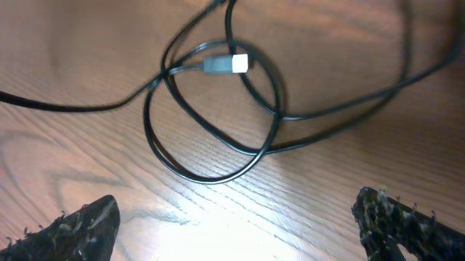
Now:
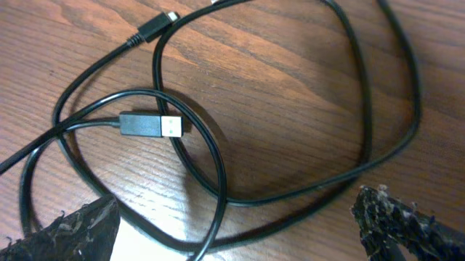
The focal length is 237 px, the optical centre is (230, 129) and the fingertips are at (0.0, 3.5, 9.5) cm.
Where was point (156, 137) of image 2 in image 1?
[229, 74]
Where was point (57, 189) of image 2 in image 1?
[165, 115]
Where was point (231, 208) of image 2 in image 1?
[286, 123]
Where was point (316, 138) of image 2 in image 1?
[358, 66]
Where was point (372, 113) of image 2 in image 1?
[413, 39]
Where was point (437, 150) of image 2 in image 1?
out of view
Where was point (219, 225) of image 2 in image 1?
[275, 135]
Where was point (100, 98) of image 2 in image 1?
[190, 49]
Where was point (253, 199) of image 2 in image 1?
[302, 115]
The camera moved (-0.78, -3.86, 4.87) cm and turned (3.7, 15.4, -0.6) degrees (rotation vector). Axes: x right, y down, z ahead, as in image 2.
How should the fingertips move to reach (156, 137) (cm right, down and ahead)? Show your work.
Match in image 1: (229, 74)
Lens distortion: small
With the camera's turn undone = (229, 74) rotated by (-3.7, -15.4, 0.6) degrees = (165, 88)
Parallax in y = 88 - 137 = -49 px
Pixels from centre = 88 - 129 = -41 px
Depth = (focal length · move down - pixels from centre · move ahead) / parallax = (237 · (-3.86) - (-41) · 4.87) / (-49) = (-914.82 - (-199.67)) / (-49) = -715.15 / (-49) = 14.6 cm
Right of the camera = (x - centre x) · depth / focal length = (156 - 230) · 14.6 / 237 = -4.6 cm
Down from the camera = (y - centre y) · depth / focal length = (137 - 129) · 14.6 / 237 = 0.5 cm
Offset = (right, down, depth) - fingertips = (-4.6, 0.5, 14.6) - (0.0, 3.5, 9.5) = (-4.6, -3.0, 5.1) cm
Between the fingers? no
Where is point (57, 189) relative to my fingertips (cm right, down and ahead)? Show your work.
Match in image 1: (165, 115)
Lens distortion: small
With the camera's turn undone = (165, 115) rotated by (-3.7, -15.4, 0.6) degrees = (89, 129)
Parallax in y = 129 - 189 = -60 px
Pixels from centre = 129 - 129 = 0 px
Depth = (focal length · move down - pixels from centre · move ahead) / parallax = (237 · (-3.86) - 0 · 4.87) / (-60) = (-914.82 - 0) / (-60) = -914.82 / (-60) = 15.2 cm
Right of the camera = (x - centre x) · depth / focal length = (57 - 230) · 15.2 / 237 = -11.1 cm
Down from the camera = (y - centre y) · depth / focal length = (189 - 129) · 15.2 / 237 = 3.8 cm
Offset = (right, down, depth) - fingertips = (-11.1, 3.8, 15.2) - (0.0, 3.5, 9.5) = (-11.1, 0.3, 5.7) cm
Between the fingers? no
